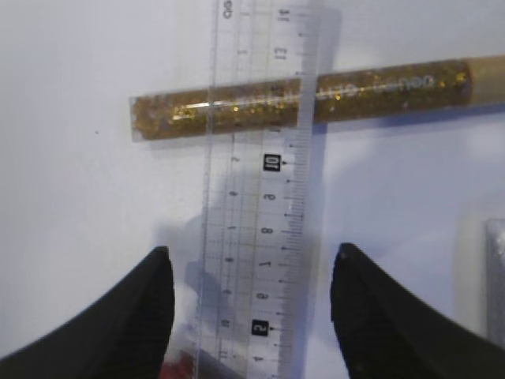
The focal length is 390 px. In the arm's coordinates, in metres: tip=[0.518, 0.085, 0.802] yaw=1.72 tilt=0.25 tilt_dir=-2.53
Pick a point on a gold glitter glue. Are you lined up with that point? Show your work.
Gold glitter glue: at (299, 107)
Where the gripper would land: (250, 255)
Error right in the image ≈ 0.014 m
Error up in the image ≈ 0.046 m
Image right, in the arm's axes = (cos(yaw), sin(yaw)) = (cos(1.72), sin(1.72)) = (-0.149, 0.989)
Image up, in the arm's axes = (-sin(yaw), cos(yaw)) = (-0.989, -0.149)
Move = error right × image right + error up × image up = 0.014 × (-0.149, 0.989) + 0.046 × (-0.989, -0.149) = (-0.048, 0.007) m
New position = tip + move = (0.518, 0.085) + (-0.048, 0.007) = (0.470, 0.092) m
Length of the move = √((-0.048)² + 0.007²) = 0.049 m
Lined up (within 0.02 m)? 0.049 ≥ 0.02, so no
